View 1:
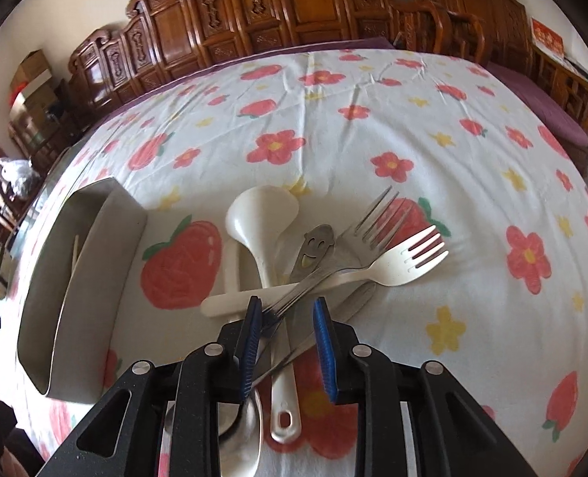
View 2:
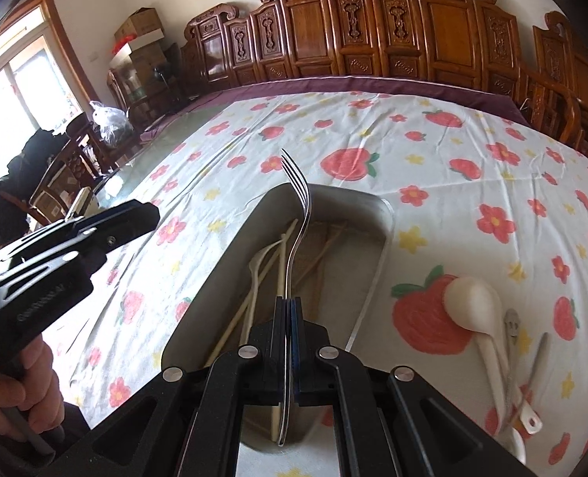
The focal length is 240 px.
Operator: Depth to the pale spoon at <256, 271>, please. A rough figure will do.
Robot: The pale spoon at <256, 271> has a depth from the camera of 22 cm.
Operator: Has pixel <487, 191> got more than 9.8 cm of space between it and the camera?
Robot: yes
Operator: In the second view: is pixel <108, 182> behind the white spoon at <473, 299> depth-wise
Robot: yes
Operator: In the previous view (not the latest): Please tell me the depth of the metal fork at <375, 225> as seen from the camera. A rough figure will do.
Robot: By my estimate, the metal fork at <375, 225> is 16 cm from the camera.
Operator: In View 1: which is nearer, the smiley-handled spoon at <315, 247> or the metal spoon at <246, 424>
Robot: Between the smiley-handled spoon at <315, 247> and the metal spoon at <246, 424>, the one more in the foreground is the metal spoon.
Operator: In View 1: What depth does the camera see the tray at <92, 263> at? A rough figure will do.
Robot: The depth of the tray at <92, 263> is 14 cm.
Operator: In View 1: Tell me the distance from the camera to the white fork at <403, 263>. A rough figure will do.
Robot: Along the camera's viewing axis, the white fork at <403, 263> is 13 cm out.
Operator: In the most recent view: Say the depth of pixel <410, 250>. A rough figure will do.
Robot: The scene depth at pixel <410, 250> is 22 cm.
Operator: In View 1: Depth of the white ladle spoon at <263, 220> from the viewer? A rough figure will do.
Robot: The camera sees the white ladle spoon at <263, 220> at a depth of 15 cm.
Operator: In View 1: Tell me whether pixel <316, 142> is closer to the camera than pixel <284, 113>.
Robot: yes
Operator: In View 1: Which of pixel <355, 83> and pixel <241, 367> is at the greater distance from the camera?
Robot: From the camera's viewpoint, the farther of pixel <355, 83> and pixel <241, 367> is pixel <355, 83>.
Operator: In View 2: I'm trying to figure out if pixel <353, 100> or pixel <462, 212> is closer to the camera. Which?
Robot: Measured from the camera, the closer of pixel <353, 100> and pixel <462, 212> is pixel <462, 212>.
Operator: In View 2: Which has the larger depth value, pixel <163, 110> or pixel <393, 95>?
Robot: Given pixel <163, 110> and pixel <393, 95>, the farther one from the lens is pixel <163, 110>.
